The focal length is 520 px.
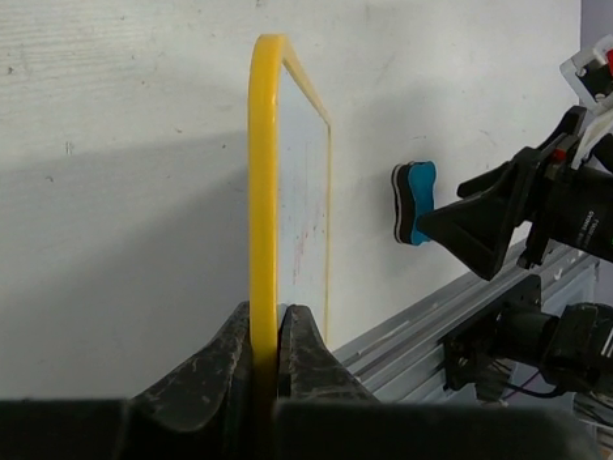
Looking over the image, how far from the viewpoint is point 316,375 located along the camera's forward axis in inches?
3.54

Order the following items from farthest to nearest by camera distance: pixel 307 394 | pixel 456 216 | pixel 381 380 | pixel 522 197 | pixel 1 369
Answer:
pixel 381 380 → pixel 456 216 → pixel 522 197 → pixel 1 369 → pixel 307 394

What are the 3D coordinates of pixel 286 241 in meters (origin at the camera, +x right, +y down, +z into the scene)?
(-0.005, 0.003, 0.133)

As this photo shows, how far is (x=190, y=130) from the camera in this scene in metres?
0.319

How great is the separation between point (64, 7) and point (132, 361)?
201mm

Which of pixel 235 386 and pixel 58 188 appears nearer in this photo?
pixel 235 386

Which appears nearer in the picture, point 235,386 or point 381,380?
point 235,386

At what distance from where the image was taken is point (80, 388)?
29.0 cm

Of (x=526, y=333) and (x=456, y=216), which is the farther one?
(x=526, y=333)

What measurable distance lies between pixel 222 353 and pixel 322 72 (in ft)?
1.043

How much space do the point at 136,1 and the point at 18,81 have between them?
0.262 feet

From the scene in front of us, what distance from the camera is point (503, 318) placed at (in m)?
0.581

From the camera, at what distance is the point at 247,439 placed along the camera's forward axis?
89 mm

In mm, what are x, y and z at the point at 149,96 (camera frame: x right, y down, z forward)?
(-91, -78, 300)

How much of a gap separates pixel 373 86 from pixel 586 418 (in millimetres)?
700

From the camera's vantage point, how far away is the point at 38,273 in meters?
0.268

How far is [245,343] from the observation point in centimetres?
10.9

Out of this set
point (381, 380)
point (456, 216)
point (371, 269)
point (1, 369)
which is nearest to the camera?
point (1, 369)

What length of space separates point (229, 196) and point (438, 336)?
30.2 centimetres

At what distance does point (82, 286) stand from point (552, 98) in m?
0.578

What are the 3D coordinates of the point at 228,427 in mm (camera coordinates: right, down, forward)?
(-11, 29, 73)

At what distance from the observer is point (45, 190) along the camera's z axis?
26.7 centimetres

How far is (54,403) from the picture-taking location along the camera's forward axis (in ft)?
0.110
